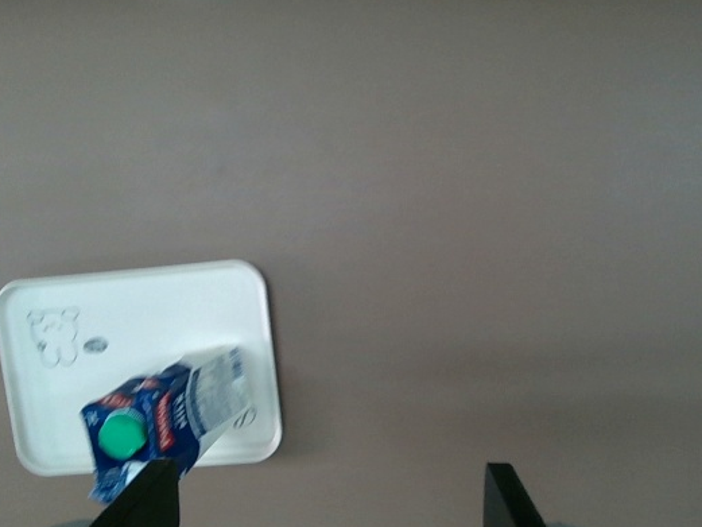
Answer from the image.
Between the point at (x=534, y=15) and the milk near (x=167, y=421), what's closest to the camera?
milk near (x=167, y=421)
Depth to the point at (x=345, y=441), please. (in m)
0.567
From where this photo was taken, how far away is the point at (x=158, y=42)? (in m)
0.567
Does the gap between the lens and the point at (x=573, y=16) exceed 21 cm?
Yes.
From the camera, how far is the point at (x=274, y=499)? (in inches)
22.8
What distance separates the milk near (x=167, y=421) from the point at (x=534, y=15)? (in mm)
511
